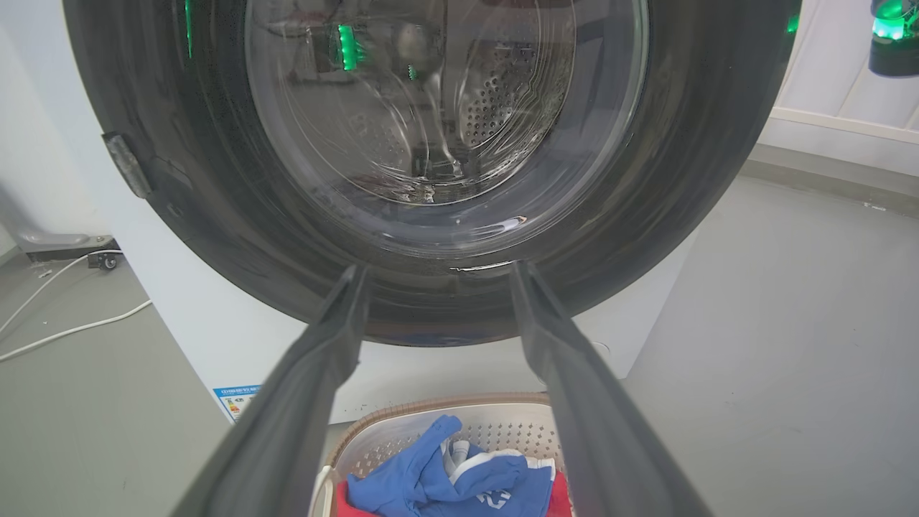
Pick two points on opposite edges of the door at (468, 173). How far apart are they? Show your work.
Actual span ≈ 47.6 cm
Endpoints: (129, 173), (736, 173)
Span in pixels = 736 - 129 = 607 px
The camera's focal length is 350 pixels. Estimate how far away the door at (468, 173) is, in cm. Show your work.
Depth = focal length × actual span / span in pixels = 350 × 47.6 / 607 = 27.4 cm
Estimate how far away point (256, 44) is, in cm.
24.9
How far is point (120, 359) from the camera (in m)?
0.652
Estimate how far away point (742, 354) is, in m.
0.659
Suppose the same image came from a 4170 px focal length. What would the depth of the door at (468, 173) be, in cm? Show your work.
Depth = focal length × actual span / span in pixels = 4170 × 47.6 / 607 = 327.0 cm
